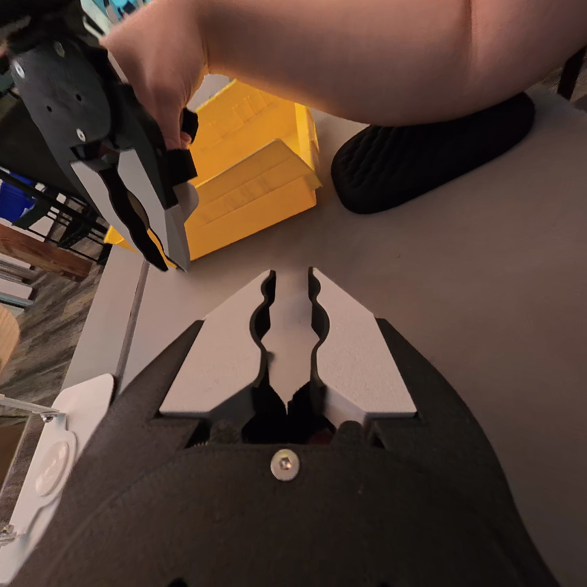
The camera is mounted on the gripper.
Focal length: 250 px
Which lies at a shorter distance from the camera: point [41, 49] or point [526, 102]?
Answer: point [41, 49]
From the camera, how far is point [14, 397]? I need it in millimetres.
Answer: 2229
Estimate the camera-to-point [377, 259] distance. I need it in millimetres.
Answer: 243
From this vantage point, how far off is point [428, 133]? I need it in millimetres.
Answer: 251
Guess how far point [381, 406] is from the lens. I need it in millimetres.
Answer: 65
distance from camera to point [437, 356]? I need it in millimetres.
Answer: 184
